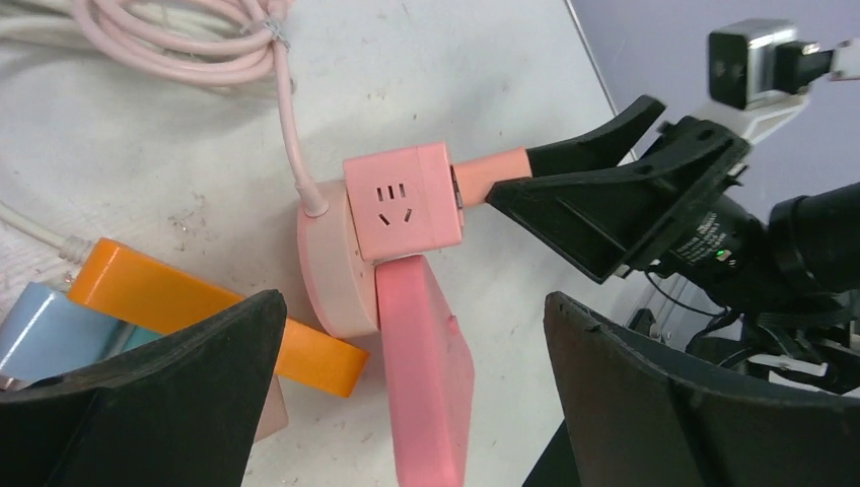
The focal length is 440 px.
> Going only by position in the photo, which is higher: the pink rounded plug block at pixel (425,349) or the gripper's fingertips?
the gripper's fingertips
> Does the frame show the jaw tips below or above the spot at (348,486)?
above
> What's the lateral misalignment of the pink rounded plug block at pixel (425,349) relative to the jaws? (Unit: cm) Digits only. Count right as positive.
0.4
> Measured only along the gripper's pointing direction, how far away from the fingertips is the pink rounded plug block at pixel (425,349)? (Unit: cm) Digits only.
2.3
